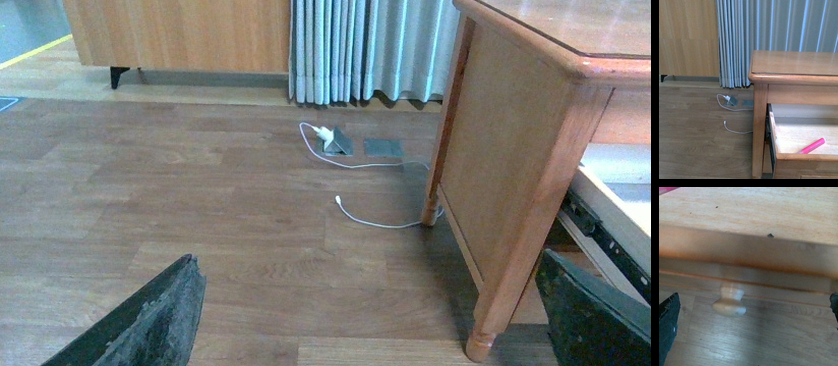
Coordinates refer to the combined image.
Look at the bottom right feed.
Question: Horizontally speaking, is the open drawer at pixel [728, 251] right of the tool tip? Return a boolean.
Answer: false

